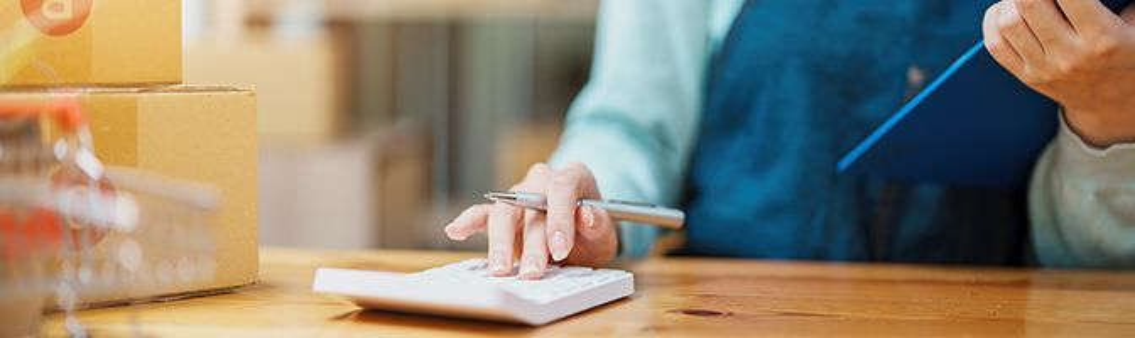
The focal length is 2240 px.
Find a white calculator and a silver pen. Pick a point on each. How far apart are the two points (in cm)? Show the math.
White calculator: pixel (480, 293), depth ≈ 127.2 cm
Silver pen: pixel (608, 207), depth ≈ 153.8 cm
Gap in the image plane ≈ 9.0 cm
Depth gap = 153.8 - 127.2 = 26.6 cm
Straight-line distance = √(gap in the image plane² + depth gap²) = √(9.0² + 26.6²) = 28.1 cm
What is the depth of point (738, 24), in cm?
187.1
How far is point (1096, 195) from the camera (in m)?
1.646
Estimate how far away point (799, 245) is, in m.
1.865
